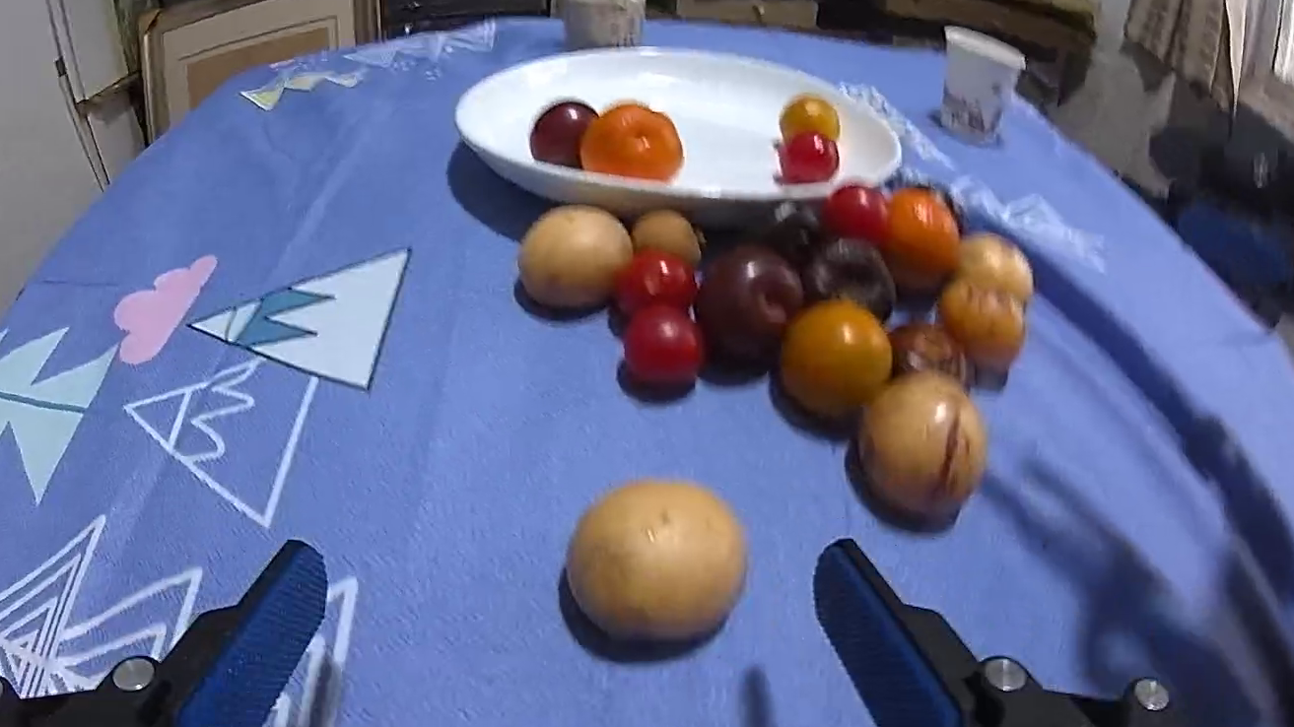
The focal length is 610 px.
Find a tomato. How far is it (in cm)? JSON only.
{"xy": [662, 347], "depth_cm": 19.4}
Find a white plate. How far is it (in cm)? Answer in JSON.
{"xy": [722, 101], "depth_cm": 39.1}
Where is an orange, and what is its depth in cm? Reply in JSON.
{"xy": [635, 142], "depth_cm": 25.1}
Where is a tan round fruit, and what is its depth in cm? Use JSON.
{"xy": [656, 556], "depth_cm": 13.1}
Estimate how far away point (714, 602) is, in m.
0.131
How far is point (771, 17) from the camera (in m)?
1.184
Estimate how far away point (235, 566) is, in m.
0.158
